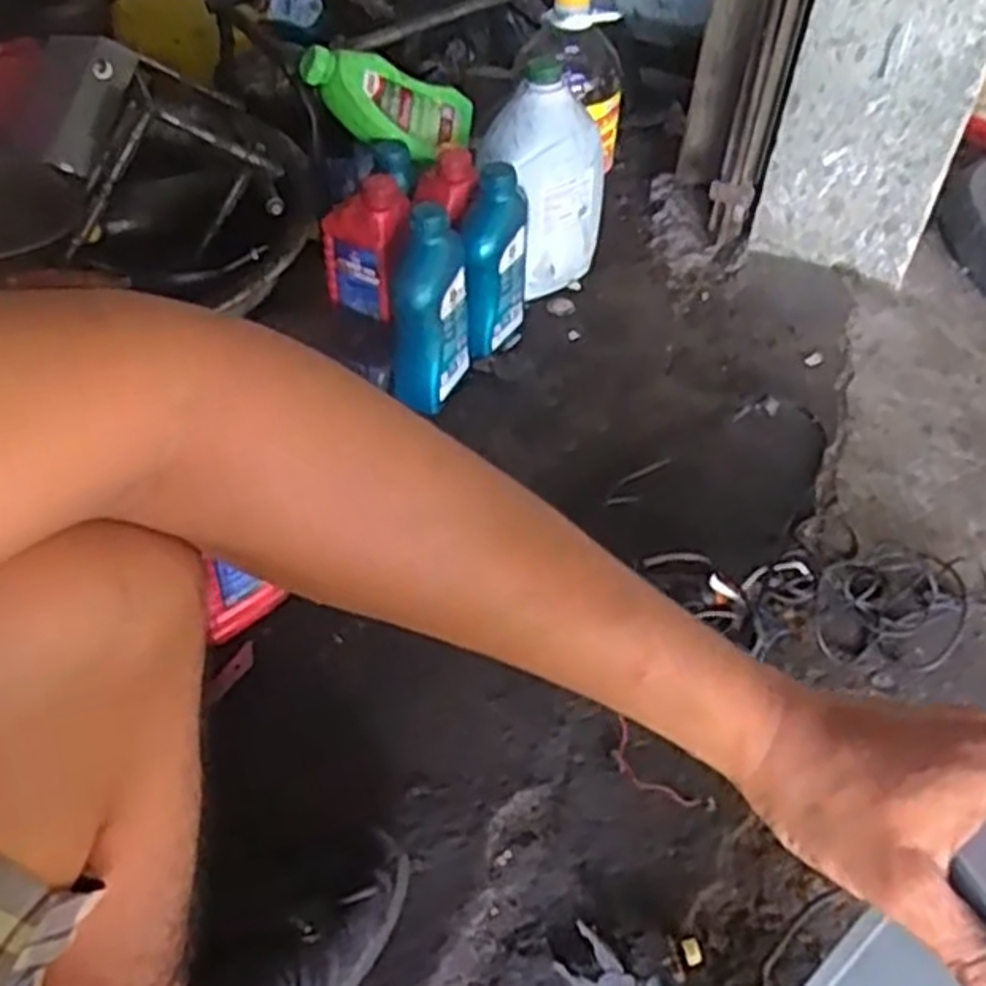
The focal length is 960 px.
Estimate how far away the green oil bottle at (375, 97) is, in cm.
120.1
